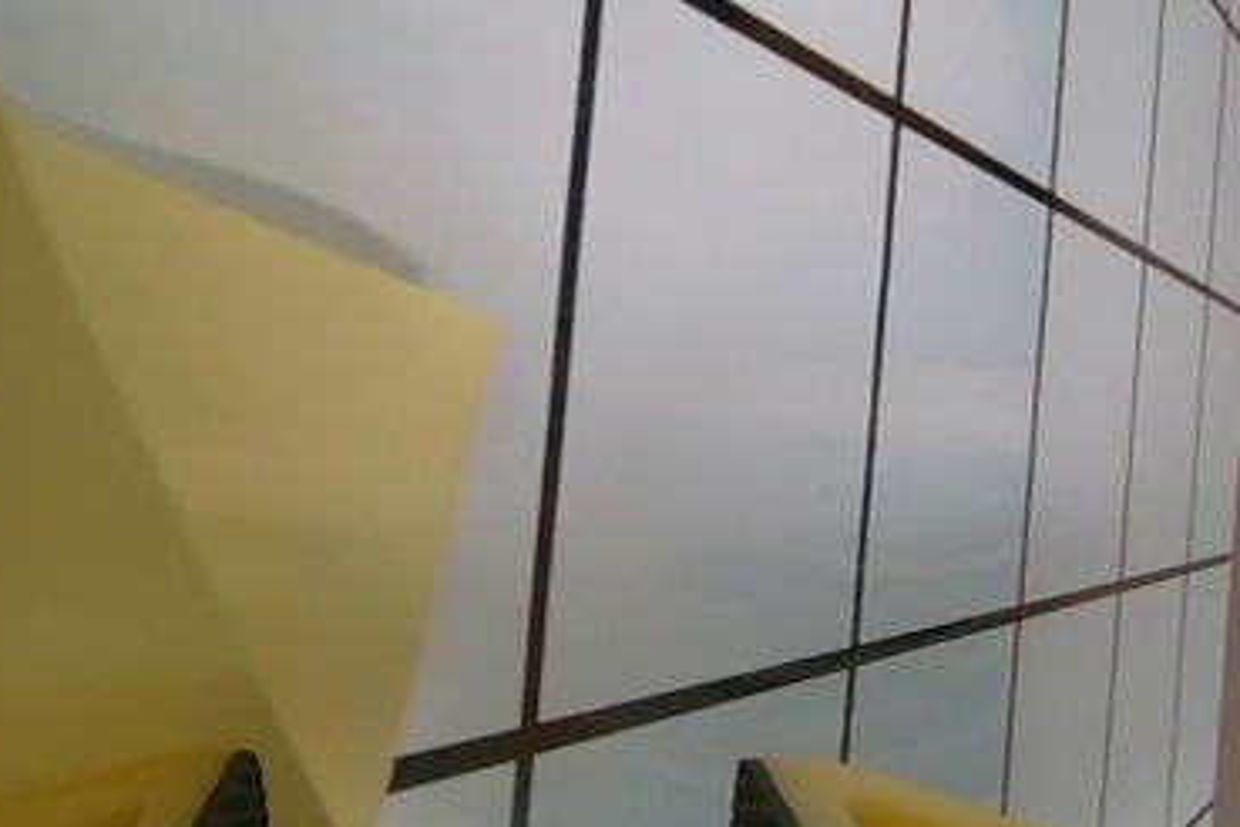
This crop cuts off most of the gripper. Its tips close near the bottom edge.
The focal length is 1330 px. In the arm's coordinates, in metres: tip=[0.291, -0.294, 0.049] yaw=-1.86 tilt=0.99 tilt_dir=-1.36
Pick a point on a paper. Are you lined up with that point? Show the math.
Paper: pixel (169, 455)
Spot straight below the gripper: (144, 703)
Error right in the image ≈ -0.001 m
Error up in the image ≈ 0.023 m
Image right, in the arm's axes = (cos(yaw), sin(yaw)) = (cos(-1.86), sin(-1.86)) = (-0.285, -0.958)
Image up, in the arm's axes = (-sin(yaw), cos(yaw)) = (0.958, -0.285)
Move = error right × image right + error up × image up = -0.001 × (-0.285, -0.958) + 0.023 × (0.958, -0.285) = (0.022, -0.006) m
Goal = tip + move = (0.291, -0.294) + (0.022, -0.006) = (0.313, -0.300) m
Distance to move = √(0.022² + (-0.006)²) = 0.023 m
Lined up (within 0.02 m)? 0.023 ≥ 0.02, so no
